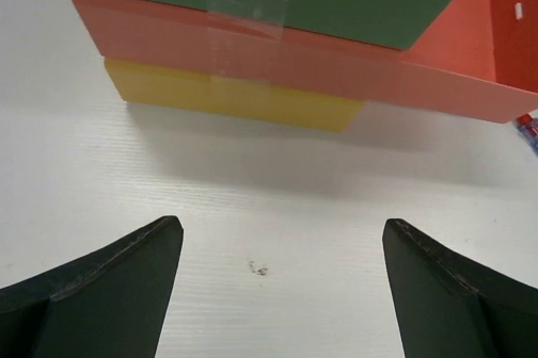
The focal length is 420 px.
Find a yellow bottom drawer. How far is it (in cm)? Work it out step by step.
Location: (144, 83)
Edges: (112, 79), (354, 117)
Size in the image = √((354 − 112)² + (117 − 79)²) = 245 px
Real size ≈ 19.3 cm
Distance = focal length × real size / size in the image = 420 × 19.3 / 245 = 33.1 cm
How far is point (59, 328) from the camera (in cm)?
7.4
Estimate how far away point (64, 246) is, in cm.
32.6
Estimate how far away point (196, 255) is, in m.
0.34
